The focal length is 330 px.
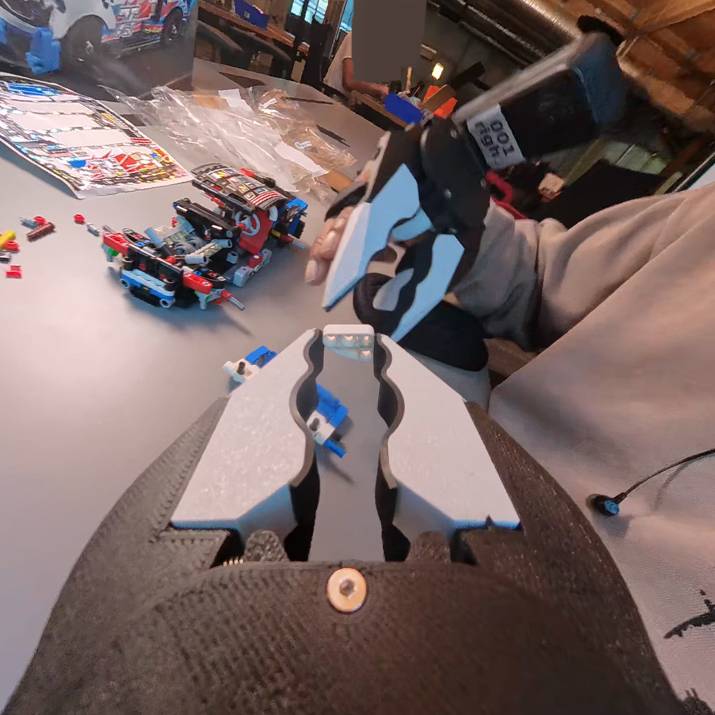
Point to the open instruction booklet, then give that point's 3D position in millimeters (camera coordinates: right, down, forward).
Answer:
(66,133), at (-306, -233, 340)

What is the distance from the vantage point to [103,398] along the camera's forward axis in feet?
0.614

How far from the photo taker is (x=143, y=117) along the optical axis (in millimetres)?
480

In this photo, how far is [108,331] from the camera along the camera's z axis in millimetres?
220

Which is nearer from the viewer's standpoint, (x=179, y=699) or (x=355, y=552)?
(x=179, y=699)

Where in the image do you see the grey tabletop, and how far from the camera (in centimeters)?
(66, 398), 17.8 centimeters

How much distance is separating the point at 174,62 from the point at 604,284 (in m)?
0.718

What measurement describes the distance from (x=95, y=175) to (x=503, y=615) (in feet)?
1.511

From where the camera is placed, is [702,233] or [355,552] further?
[702,233]

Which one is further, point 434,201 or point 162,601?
point 434,201

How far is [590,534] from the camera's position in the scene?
62 mm

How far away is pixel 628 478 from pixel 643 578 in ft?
0.188

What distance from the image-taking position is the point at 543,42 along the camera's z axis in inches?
191.31

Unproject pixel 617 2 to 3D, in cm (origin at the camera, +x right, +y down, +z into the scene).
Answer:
(341.1, -467.3, 455.1)

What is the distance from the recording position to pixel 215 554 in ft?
0.185

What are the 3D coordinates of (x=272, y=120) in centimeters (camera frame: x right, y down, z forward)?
(-14.6, -39.8, 56.0)

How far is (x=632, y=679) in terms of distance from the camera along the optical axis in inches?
1.75

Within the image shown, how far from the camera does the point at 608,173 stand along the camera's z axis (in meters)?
1.155

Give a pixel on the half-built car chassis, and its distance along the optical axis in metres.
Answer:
(209, 239), 0.302 metres

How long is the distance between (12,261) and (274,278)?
20.0 cm
